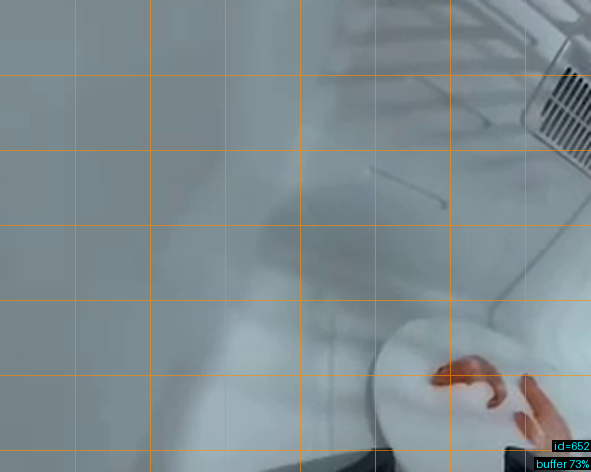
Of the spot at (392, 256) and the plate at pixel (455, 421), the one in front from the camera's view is the plate at pixel (455, 421).
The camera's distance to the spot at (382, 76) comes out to 18 cm.
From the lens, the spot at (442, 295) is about 23 cm away.
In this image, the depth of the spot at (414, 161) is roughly 20 cm.
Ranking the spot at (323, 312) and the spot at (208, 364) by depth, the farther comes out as the spot at (323, 312).
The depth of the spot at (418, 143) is 19 cm.
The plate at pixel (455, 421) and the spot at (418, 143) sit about 16 cm from each other.
